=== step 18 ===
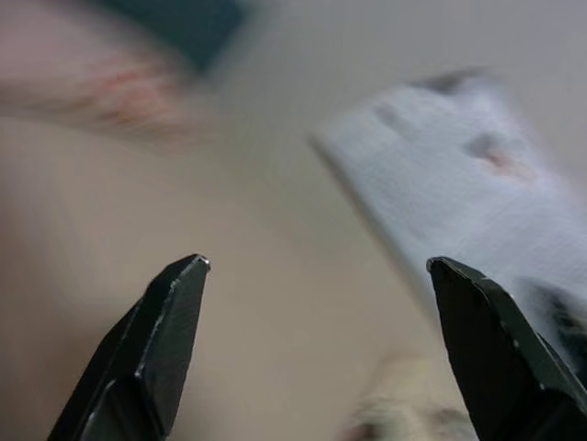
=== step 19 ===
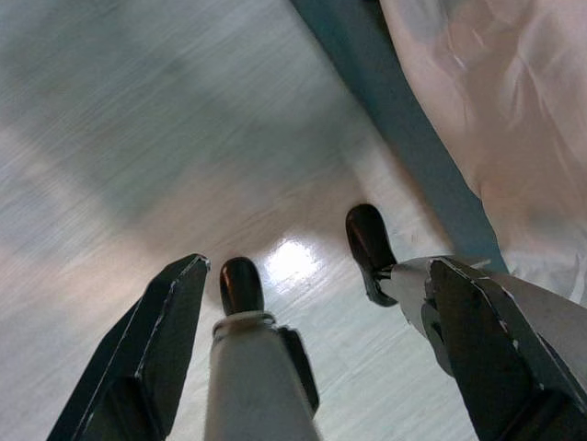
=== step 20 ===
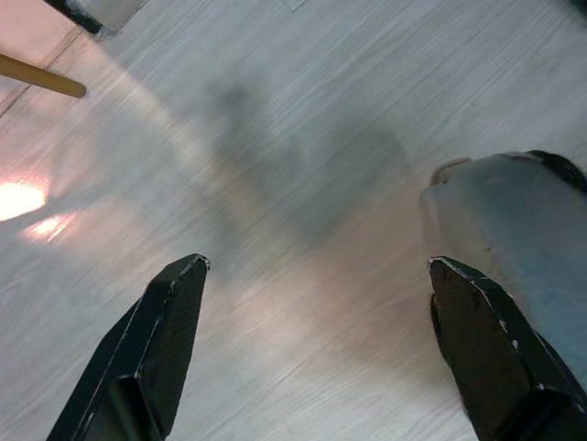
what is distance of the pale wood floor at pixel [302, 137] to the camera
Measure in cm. 49.6 cm from the camera.
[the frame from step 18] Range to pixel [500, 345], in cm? Estimated at 7.5 cm.
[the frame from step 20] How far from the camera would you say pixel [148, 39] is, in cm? 51.0 cm.
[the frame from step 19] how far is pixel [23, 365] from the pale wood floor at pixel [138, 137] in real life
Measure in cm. Just about 40.6 cm.
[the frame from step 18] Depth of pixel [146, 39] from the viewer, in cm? It's 86.1 cm away.
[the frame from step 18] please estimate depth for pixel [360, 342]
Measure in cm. Its depth is about 78.1 cm.
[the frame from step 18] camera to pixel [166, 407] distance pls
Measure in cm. Close to 7.7 cm.
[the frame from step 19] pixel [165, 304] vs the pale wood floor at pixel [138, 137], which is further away The pale wood floor at pixel [138, 137] sits farther back.
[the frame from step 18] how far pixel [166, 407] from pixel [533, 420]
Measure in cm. Looks like 7.0 cm.
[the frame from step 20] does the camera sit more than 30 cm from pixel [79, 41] yes
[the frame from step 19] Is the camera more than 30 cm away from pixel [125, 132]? yes
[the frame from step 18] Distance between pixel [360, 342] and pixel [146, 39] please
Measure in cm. 82.8 cm or so.
